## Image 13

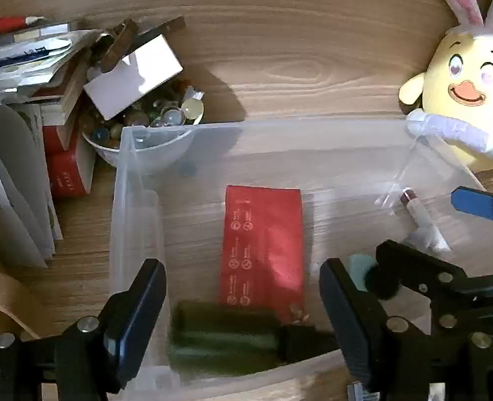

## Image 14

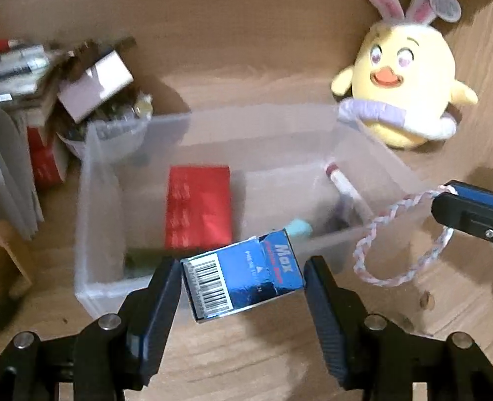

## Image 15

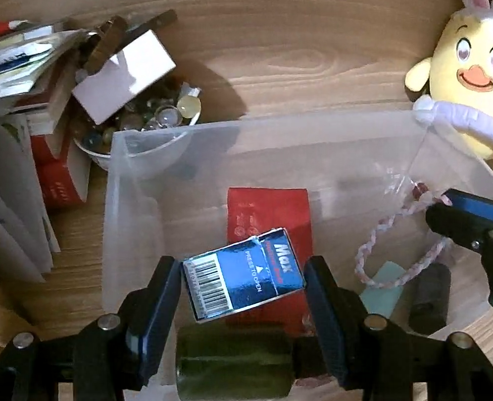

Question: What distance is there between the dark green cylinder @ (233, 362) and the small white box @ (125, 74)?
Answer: Approx. 0.188 m

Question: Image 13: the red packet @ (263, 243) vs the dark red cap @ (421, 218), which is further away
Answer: The dark red cap

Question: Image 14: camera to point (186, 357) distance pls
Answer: Approx. 0.185 m

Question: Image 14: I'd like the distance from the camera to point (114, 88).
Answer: Approx. 0.257 m

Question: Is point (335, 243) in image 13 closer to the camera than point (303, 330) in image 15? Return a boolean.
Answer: False

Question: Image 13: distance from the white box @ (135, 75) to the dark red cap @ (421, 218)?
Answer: Approx. 0.268 m

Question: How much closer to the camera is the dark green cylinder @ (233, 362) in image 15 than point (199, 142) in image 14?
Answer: 0.159 m

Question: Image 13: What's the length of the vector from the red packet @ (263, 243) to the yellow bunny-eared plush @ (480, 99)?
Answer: Approx. 0.281 m

